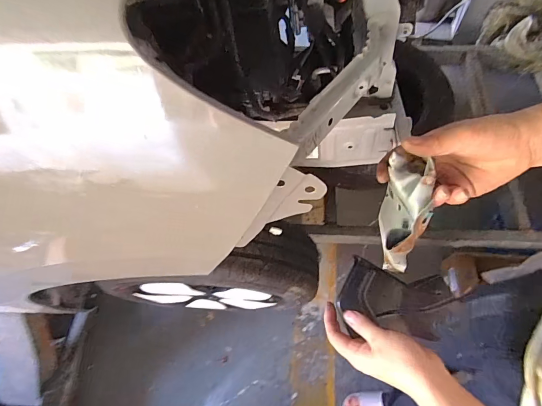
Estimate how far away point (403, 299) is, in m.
0.447
